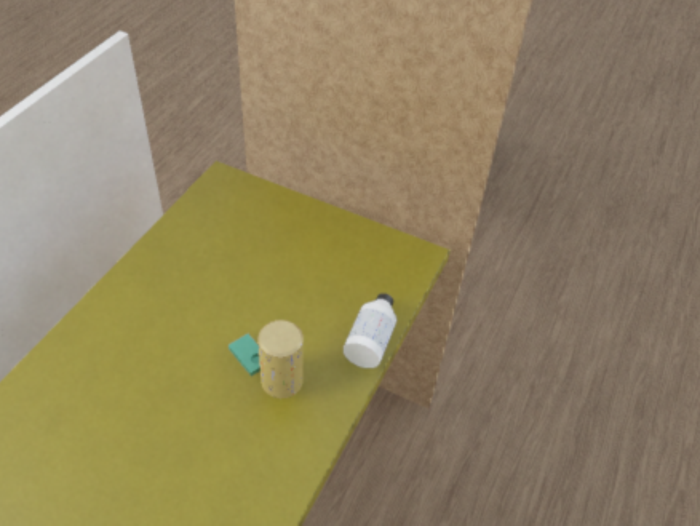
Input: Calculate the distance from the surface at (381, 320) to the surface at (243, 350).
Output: 23 cm
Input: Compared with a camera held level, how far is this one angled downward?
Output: 48°
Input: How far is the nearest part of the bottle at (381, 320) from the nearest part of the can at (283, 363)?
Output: 7 cm
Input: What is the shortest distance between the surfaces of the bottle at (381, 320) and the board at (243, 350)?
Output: 12 cm
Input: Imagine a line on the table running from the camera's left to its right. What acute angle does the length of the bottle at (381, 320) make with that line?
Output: 70°
